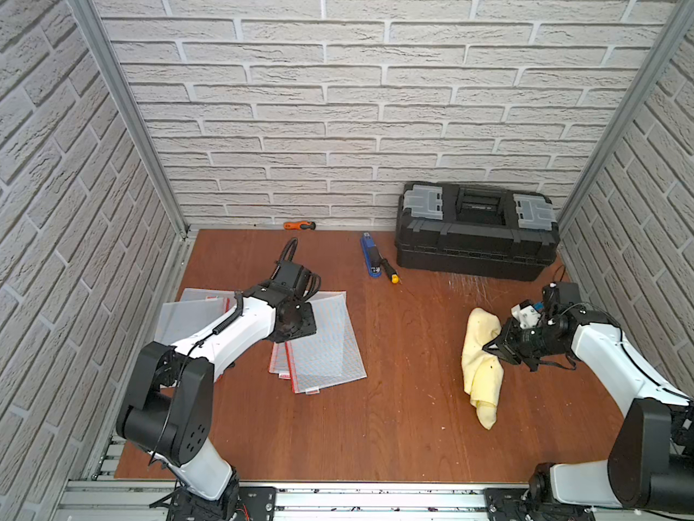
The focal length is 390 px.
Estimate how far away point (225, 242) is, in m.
1.197
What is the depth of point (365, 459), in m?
0.821
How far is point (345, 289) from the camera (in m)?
1.090
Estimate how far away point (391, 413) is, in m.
0.873
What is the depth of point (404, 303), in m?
1.062
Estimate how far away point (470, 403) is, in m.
0.834
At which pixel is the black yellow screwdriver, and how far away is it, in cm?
(393, 277), 108.5 cm
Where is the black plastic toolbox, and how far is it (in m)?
(497, 236), 0.987 m
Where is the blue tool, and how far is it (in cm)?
(374, 262), 109.1 cm
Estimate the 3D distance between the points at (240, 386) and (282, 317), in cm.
34.1
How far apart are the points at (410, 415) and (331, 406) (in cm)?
17.5
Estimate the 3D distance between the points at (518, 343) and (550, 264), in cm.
35.7
